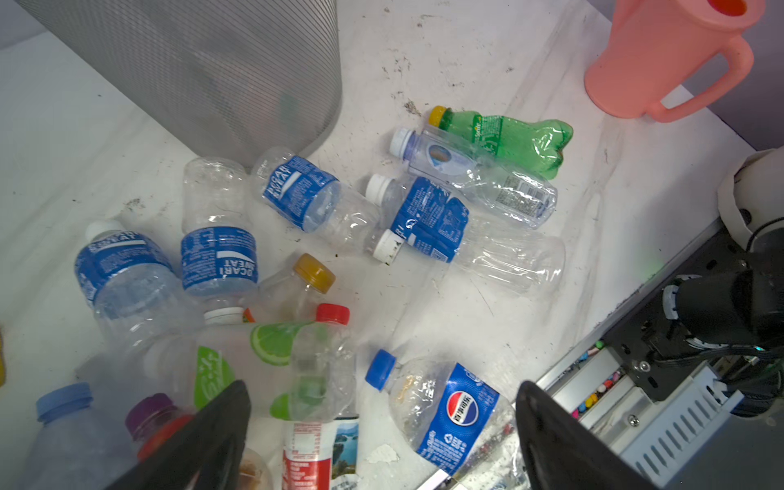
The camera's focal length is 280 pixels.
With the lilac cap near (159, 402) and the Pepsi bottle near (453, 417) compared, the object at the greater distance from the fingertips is the lilac cap.
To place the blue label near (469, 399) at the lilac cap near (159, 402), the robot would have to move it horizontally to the left in the image.
